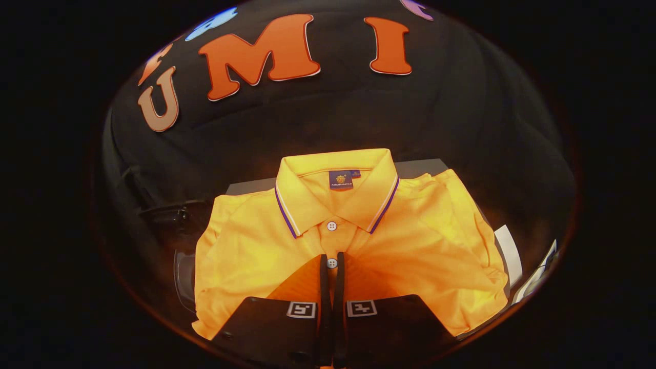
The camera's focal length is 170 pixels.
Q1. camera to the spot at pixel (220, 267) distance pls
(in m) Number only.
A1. 0.156

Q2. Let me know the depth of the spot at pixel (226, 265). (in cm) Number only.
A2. 15.9

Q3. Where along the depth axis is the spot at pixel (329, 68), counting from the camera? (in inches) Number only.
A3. 14.5

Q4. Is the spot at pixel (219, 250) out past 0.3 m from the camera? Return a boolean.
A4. false

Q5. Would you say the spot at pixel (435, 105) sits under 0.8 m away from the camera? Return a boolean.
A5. true

